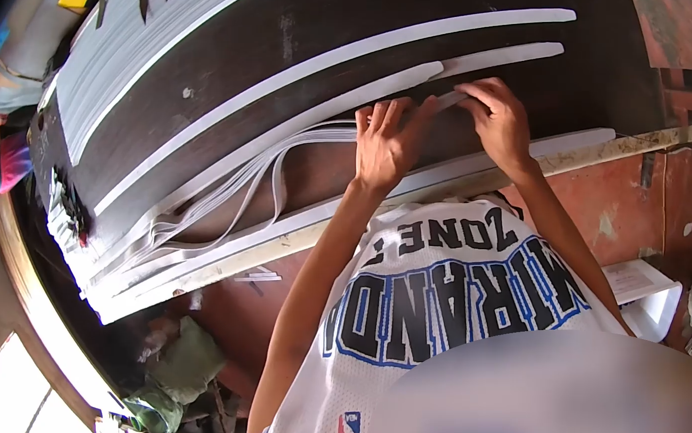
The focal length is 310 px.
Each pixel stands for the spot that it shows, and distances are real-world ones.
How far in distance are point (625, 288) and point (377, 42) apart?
1491 millimetres

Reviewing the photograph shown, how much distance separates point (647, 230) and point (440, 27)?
1.73 meters

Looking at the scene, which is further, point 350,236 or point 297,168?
point 297,168

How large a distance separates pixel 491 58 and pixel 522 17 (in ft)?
0.30

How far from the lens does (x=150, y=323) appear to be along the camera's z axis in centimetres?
168.8

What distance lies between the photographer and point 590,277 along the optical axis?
11.07 inches

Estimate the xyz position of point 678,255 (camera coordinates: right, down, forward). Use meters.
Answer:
(2.112, 0.183, 1.082)

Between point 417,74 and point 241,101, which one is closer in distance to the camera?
point 417,74

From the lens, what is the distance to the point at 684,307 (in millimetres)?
1144

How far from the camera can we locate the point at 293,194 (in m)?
0.50

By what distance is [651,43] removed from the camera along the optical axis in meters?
0.26

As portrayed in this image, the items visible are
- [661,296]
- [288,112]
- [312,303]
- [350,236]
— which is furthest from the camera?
[661,296]

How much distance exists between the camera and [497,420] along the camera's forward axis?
0.470 ft

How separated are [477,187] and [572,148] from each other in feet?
0.58

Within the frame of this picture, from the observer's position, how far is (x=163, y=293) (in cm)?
67.1

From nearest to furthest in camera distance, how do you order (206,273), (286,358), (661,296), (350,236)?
(286,358), (350,236), (206,273), (661,296)

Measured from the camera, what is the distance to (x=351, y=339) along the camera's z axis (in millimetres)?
240

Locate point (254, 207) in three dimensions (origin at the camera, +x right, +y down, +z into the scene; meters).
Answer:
(-0.159, -0.018, 0.517)

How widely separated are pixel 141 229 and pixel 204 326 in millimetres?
1478

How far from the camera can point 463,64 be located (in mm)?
381

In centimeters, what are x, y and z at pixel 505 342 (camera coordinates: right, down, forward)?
(11.5, 9.2, 18.9)

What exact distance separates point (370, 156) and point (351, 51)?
0.17 metres

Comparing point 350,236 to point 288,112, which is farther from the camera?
point 288,112
